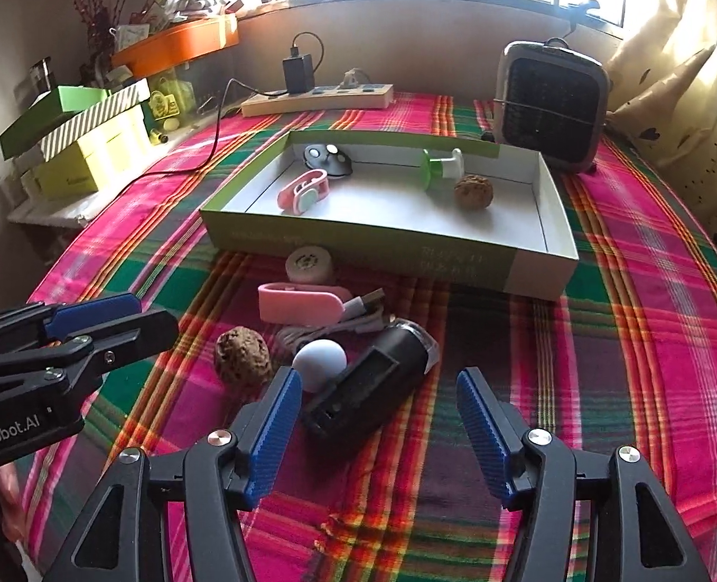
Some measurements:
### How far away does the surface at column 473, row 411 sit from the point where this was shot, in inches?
3.7 inches

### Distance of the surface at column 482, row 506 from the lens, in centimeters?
10.5 centimeters

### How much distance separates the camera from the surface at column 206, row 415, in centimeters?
14.2 centimeters

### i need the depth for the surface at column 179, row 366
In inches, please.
6.4 inches

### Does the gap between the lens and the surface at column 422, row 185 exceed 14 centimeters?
Yep

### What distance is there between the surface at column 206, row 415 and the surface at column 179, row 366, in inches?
1.5 inches

